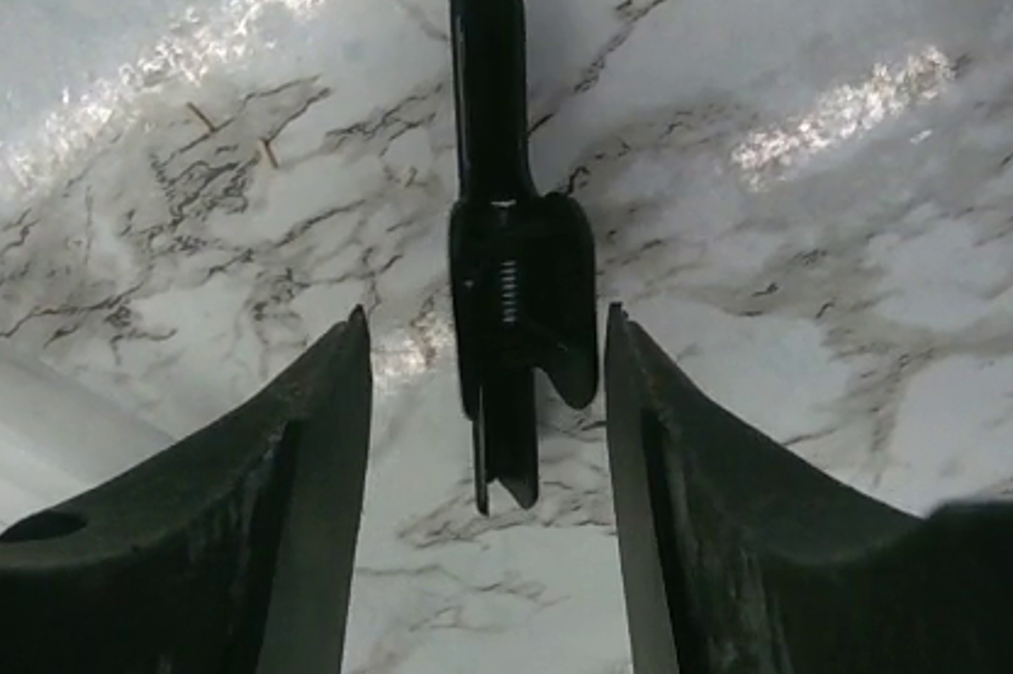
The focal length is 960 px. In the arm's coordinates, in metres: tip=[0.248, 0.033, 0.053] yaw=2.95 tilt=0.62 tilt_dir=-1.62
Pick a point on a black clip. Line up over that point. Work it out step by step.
Black clip: pixel (524, 259)
Going straight down, the gripper lands at: (501, 311)
Gap right in the picture ≈ 0.004 m
Gap up in the picture ≈ 0.009 m
Picture right, in the arm's axes = (cos(yaw), sin(yaw)) = (cos(2.95), sin(2.95)) = (-0.982, 0.190)
Picture up, in the arm's axes = (-sin(yaw), cos(yaw)) = (-0.190, -0.982)
Move = gap right × picture right + gap up × picture up = 0.004 × (-0.982, 0.190) + 0.009 × (-0.190, -0.982) = (-0.006, -0.008) m
Target = tip + move = (0.248, 0.033) + (-0.006, -0.008) = (0.242, 0.025) m
Distance to move = √((-0.006)² + (-0.008)²) = 0.010 m
Lined up to begin with (within 0.02 m)? 0.010 < 0.02, so yes
